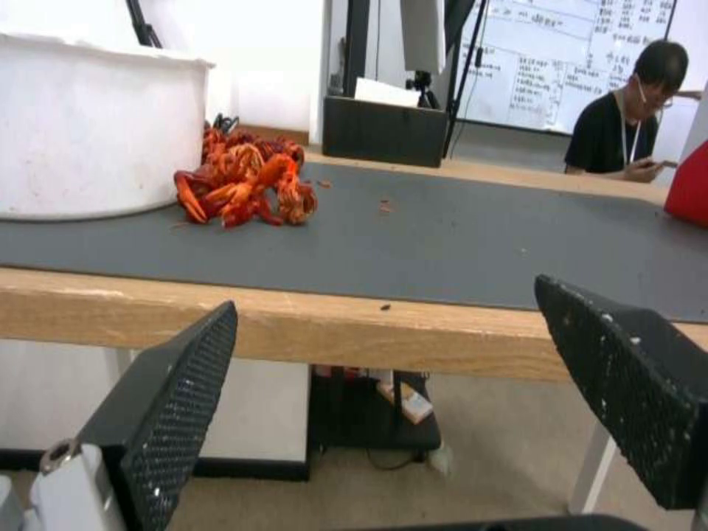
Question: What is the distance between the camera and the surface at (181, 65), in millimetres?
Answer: The camera is 263mm from the surface at (181, 65).

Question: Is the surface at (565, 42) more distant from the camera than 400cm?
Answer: Nope.

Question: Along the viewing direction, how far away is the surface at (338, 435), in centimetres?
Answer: Estimated at 115.0cm.

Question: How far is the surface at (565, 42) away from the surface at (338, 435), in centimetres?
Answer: Around 266.5cm, point to point.

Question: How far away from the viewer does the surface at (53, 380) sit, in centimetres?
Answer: Somewhere near 96.2cm.

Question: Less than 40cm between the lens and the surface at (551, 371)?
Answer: Yep.

